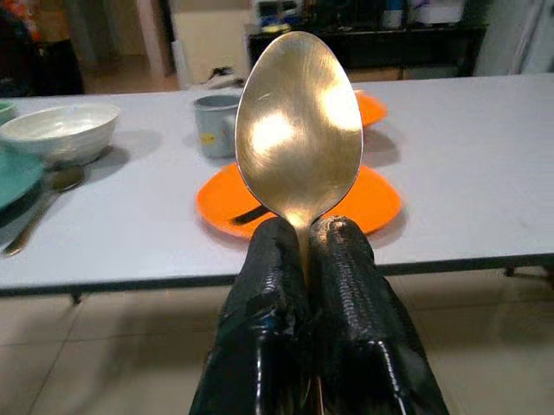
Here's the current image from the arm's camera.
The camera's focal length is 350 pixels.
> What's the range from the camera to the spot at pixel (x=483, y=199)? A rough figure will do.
about 16 inches
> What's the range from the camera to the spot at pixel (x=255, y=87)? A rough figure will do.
about 5 inches
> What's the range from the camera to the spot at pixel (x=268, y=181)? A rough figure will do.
about 4 inches
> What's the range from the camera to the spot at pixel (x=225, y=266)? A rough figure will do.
about 12 inches
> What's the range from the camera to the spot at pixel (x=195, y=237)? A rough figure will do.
about 14 inches
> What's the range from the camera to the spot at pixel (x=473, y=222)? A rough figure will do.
about 14 inches
